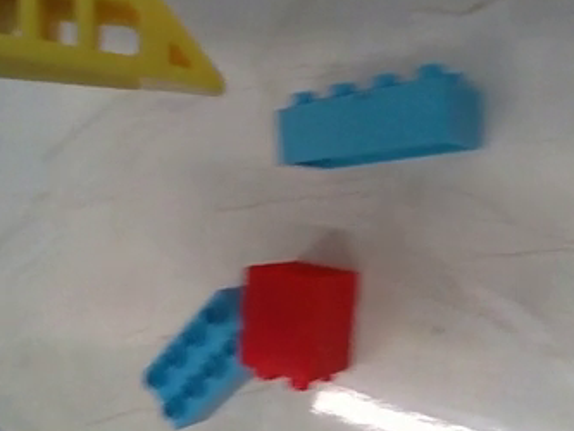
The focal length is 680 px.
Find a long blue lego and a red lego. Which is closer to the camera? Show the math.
Long blue lego: pixel (397, 119), depth ~ 21.0 cm
Red lego: pixel (297, 302), depth ~ 24.0 cm
Comparison: 21.0 < 24.0
Closer to the camera: long blue lego
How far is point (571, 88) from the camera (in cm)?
20.9
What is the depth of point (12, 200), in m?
0.383
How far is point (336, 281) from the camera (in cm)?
24.7
